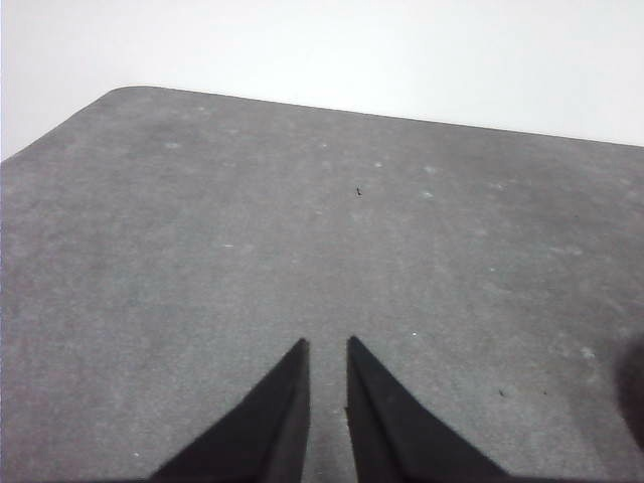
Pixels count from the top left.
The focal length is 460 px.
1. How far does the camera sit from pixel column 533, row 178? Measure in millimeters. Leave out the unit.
571
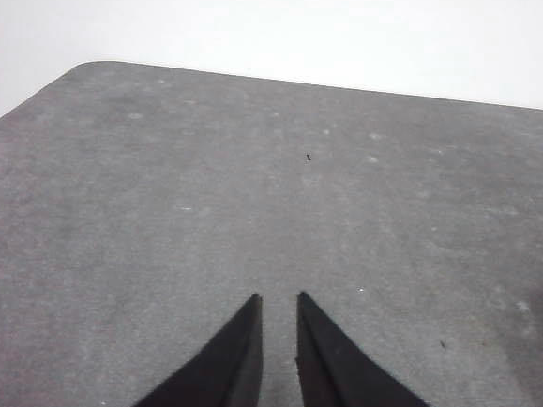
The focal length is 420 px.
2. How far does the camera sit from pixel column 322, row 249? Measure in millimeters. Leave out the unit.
341
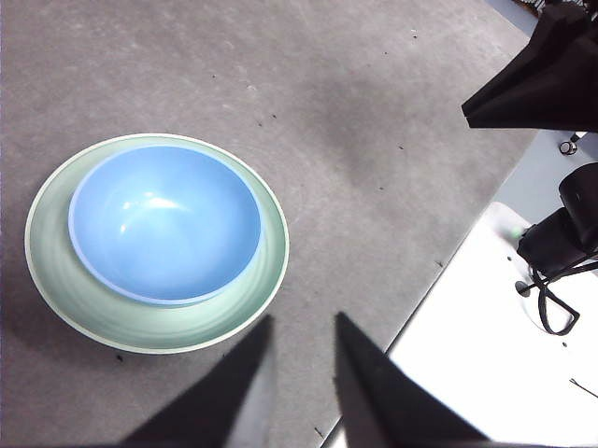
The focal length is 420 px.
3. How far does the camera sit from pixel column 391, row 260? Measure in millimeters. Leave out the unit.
440
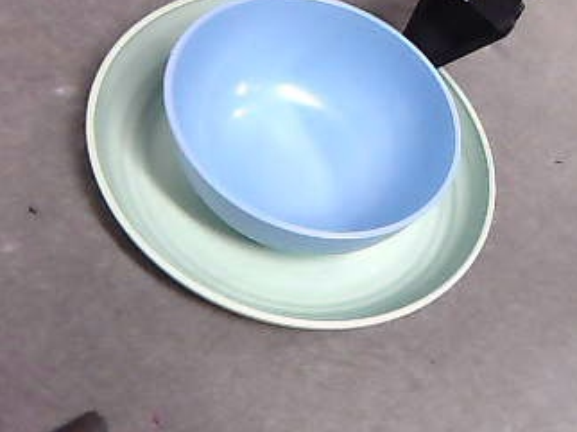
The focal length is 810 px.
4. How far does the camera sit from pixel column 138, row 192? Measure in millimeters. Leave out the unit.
383
